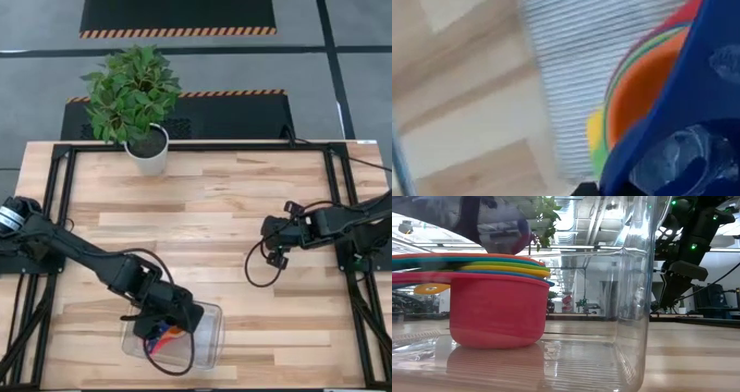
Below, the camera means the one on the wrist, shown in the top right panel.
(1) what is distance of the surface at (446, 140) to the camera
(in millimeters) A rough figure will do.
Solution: 300mm
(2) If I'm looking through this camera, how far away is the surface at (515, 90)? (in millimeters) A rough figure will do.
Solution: 264mm
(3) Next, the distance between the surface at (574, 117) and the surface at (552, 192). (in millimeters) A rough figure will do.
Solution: 54mm
